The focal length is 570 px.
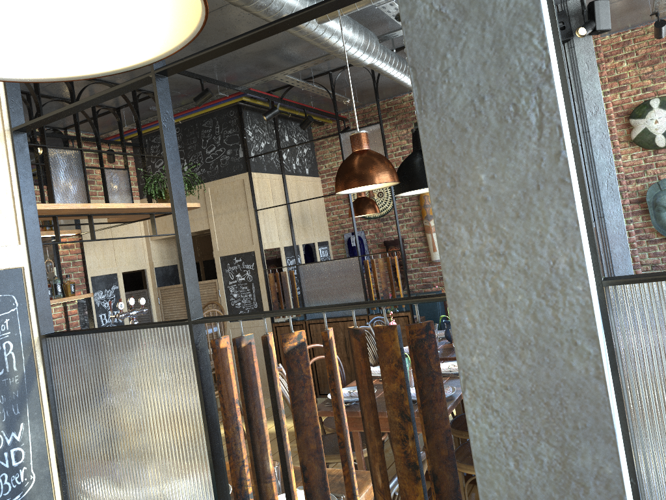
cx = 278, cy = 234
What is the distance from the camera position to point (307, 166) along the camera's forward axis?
7.66m

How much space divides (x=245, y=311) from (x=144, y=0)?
5848 millimetres

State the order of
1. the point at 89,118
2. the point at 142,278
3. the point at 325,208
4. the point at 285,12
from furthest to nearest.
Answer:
the point at 325,208, the point at 142,278, the point at 89,118, the point at 285,12

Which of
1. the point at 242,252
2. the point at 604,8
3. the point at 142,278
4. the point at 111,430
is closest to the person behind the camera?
the point at 111,430

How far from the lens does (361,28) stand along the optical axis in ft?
13.4

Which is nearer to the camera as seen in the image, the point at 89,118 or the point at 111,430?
the point at 111,430

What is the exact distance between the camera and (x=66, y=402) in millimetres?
1781

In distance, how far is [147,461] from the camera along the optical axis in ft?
5.29

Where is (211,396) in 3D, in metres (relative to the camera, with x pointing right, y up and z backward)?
(-0.18, -0.42, -1.51)

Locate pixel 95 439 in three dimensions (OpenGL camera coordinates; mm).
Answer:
(-549, -613, -1720)

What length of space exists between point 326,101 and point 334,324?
2.77 metres

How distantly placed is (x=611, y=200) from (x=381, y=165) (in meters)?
2.83

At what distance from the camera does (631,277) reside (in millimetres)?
991

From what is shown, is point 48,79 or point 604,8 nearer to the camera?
point 48,79

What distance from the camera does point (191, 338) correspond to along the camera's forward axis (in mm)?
1489

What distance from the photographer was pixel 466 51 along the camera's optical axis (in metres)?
0.98

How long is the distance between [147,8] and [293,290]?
5481mm

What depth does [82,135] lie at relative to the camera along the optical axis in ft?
21.8

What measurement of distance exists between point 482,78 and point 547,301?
386 millimetres

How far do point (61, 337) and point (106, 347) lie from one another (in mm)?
201

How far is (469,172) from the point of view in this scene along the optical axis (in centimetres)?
98

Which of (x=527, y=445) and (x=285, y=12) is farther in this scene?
(x=285, y=12)

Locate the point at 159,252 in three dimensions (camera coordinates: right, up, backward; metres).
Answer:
(-1.52, -0.23, -7.31)
